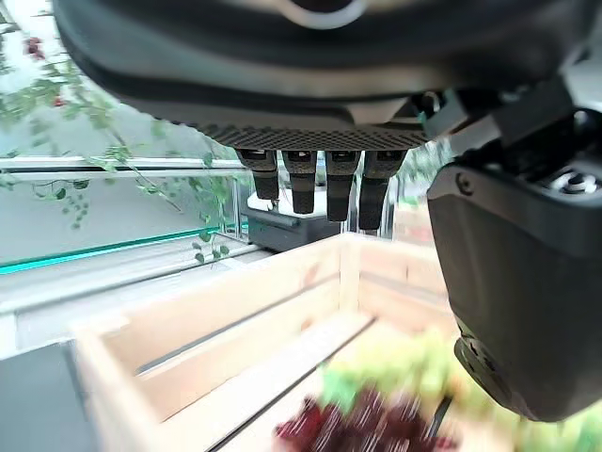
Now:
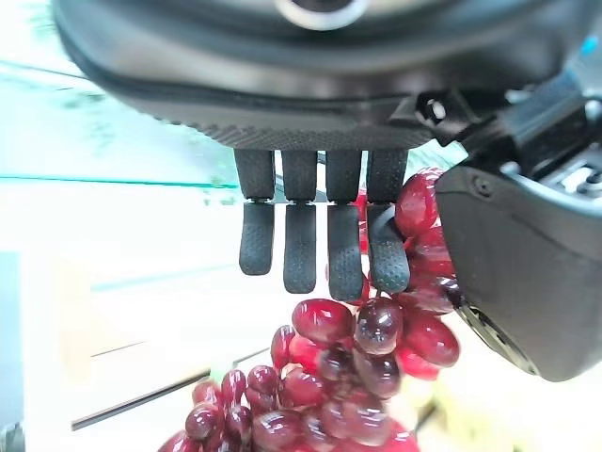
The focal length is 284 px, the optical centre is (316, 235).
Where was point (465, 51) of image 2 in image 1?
on the gripper
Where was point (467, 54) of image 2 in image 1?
on the gripper
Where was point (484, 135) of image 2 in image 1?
on the gripper
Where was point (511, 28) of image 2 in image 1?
on the gripper
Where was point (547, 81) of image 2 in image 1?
on the gripper
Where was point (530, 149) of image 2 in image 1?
on the gripper
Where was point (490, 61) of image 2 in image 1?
on the gripper
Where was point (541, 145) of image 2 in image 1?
on the gripper
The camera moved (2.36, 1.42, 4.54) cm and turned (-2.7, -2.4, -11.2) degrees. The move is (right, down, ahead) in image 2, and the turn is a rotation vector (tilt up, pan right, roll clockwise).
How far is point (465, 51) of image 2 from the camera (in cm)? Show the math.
In image 1: it moves with the camera, so can't triangulate
Depth by eye ≈ 4.6 cm
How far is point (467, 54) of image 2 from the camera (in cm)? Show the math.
In image 1: it moves with the camera, so can't triangulate
Depth by eye ≈ 4.6 cm
